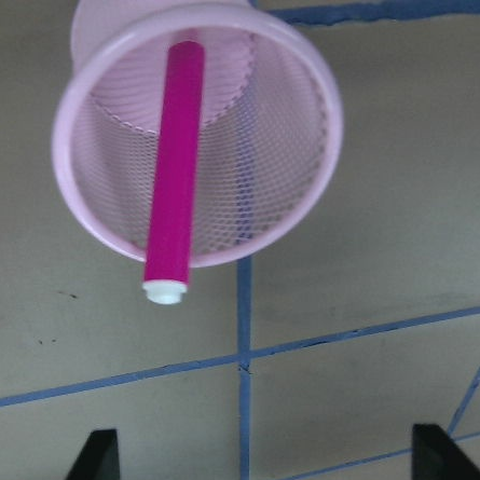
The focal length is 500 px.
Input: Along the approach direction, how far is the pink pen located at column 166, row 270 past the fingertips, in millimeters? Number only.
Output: 11
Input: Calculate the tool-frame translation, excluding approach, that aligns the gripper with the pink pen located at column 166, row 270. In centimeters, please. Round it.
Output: left 3, then up 5
